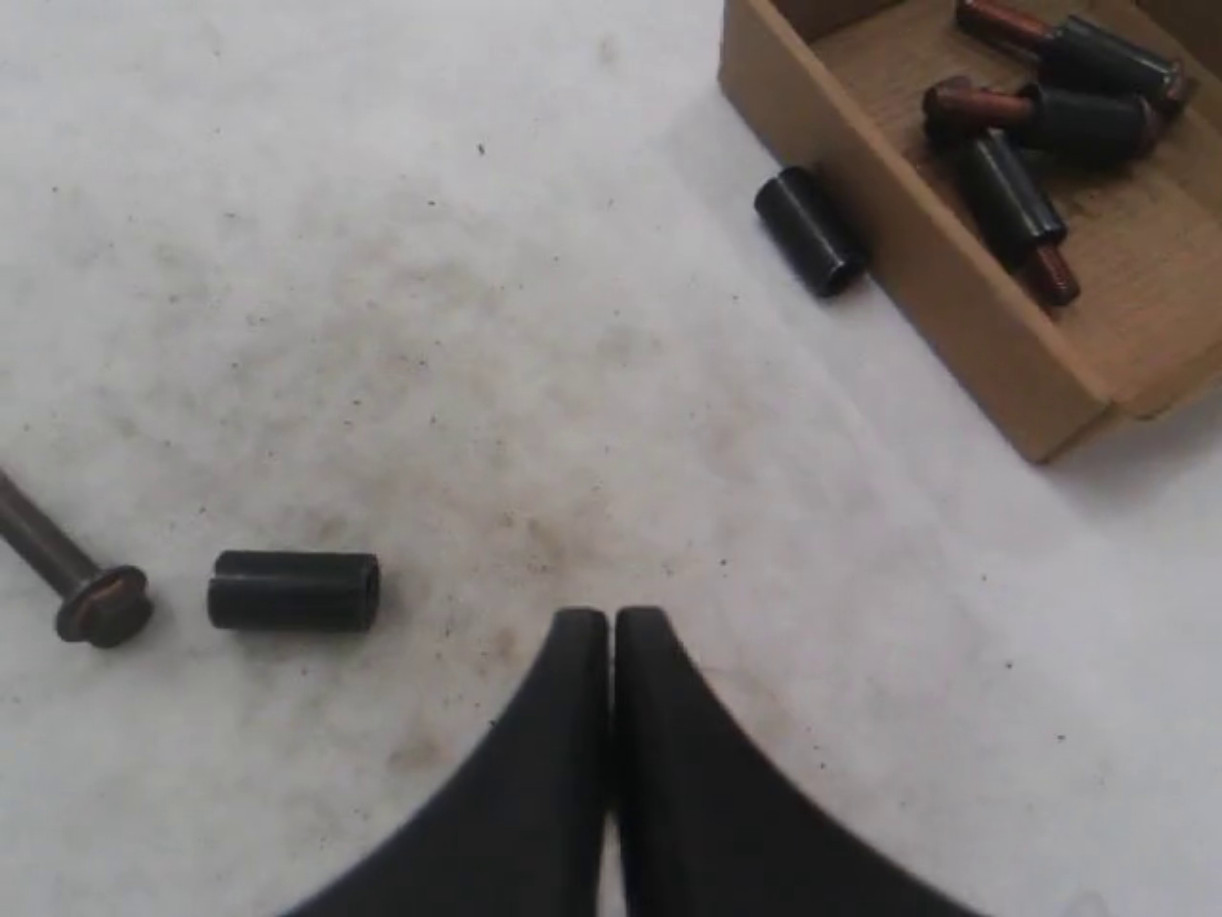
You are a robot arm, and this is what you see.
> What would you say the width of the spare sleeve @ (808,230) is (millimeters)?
Approximately 18 mm.
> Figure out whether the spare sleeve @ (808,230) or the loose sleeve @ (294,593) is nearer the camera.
The loose sleeve.
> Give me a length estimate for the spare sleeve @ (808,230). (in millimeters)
I'd put the spare sleeve @ (808,230) at 36 mm.
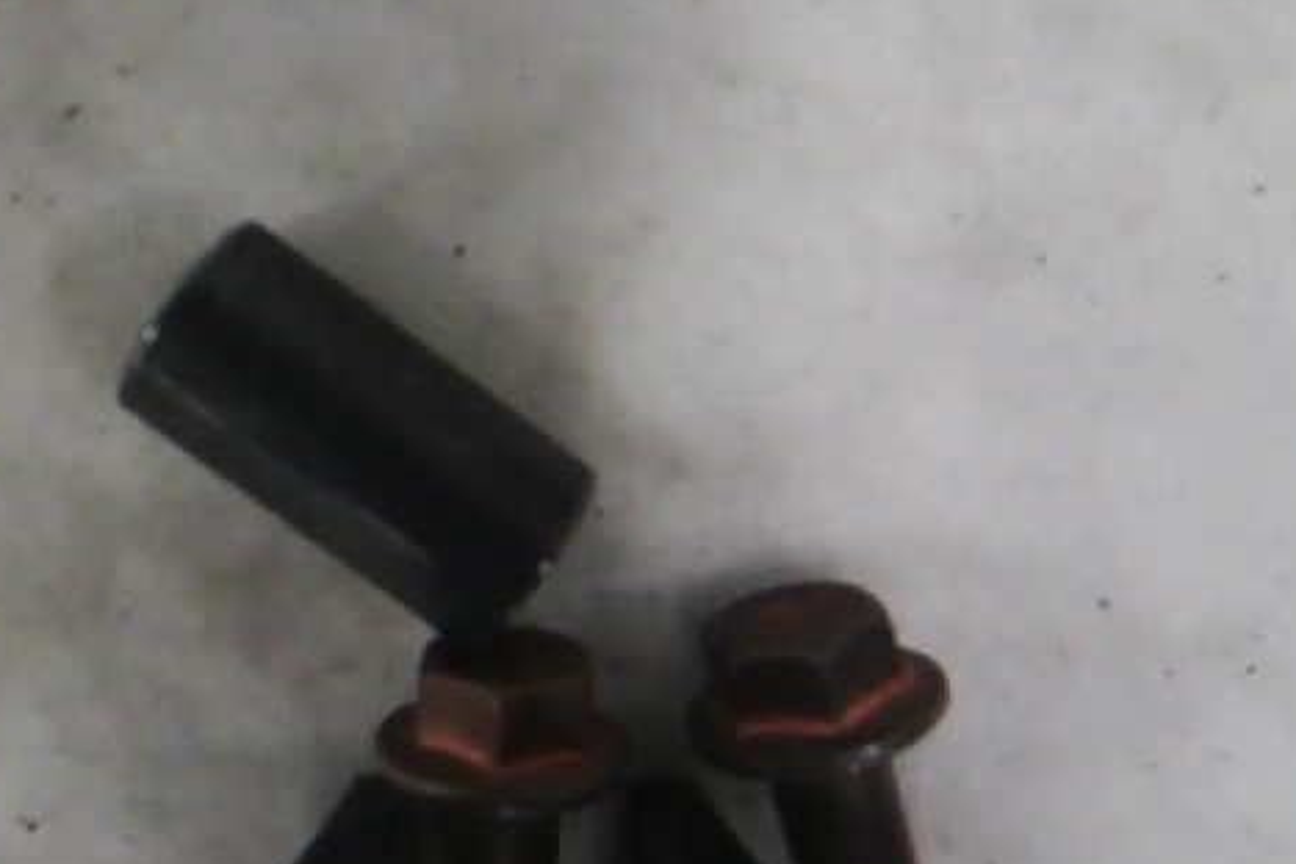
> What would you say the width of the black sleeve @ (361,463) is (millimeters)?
Approximately 17 mm.
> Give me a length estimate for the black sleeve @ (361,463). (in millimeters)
I'd put the black sleeve @ (361,463) at 34 mm.
